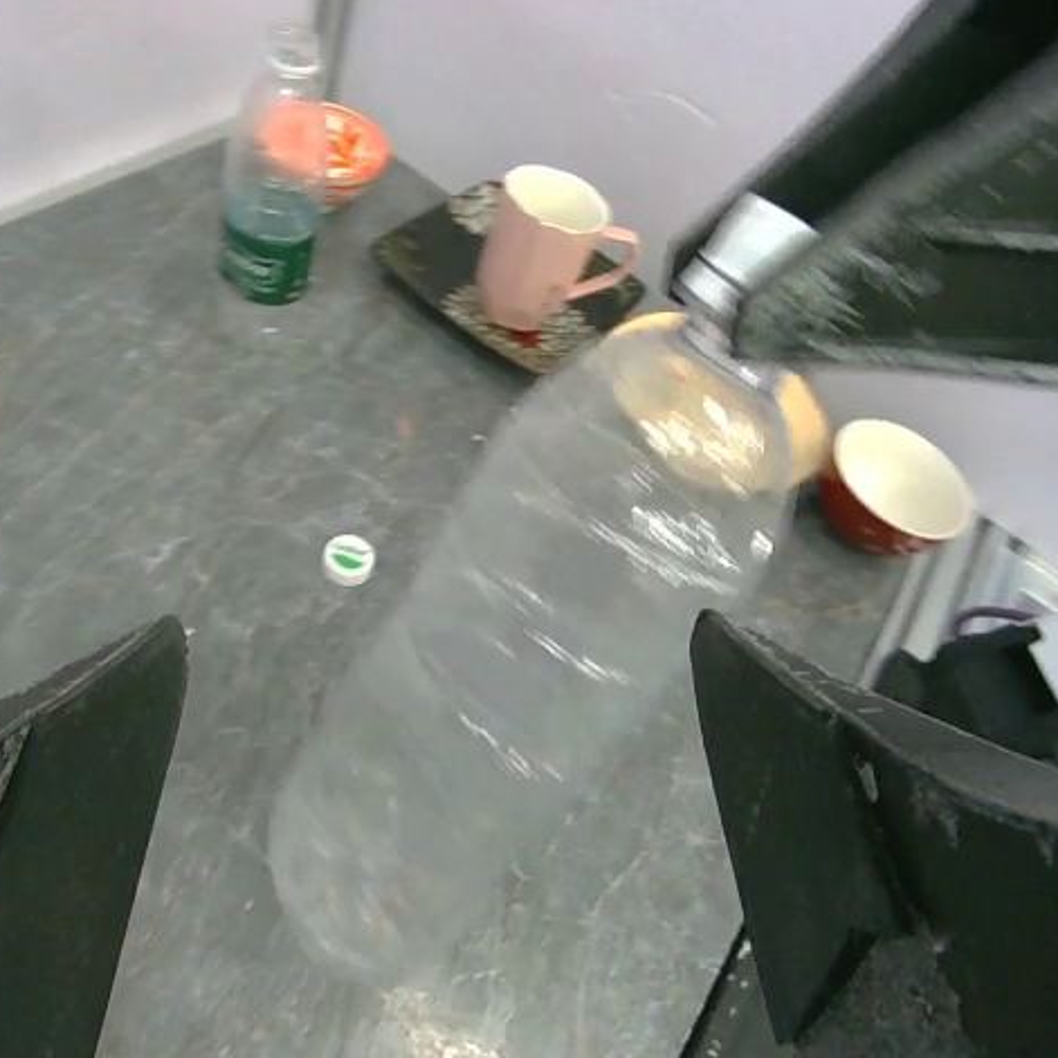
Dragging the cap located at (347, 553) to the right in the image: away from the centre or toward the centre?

toward the centre

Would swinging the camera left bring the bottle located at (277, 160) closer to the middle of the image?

yes

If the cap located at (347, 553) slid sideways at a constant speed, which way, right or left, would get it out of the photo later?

right

